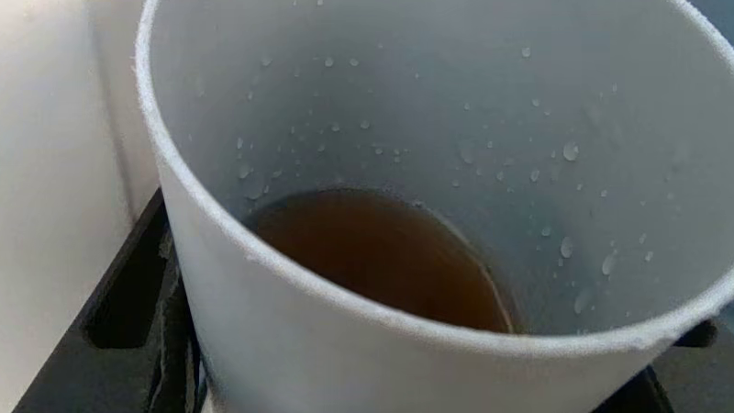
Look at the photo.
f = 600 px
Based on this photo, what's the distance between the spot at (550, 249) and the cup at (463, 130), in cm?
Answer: 2.5 centimetres
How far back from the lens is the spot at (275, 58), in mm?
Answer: 93 millimetres
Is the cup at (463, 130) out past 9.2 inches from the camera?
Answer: no
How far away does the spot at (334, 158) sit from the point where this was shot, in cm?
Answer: 11.5 centimetres
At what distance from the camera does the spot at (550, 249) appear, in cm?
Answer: 10.0 centimetres
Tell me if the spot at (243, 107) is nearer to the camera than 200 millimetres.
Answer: yes
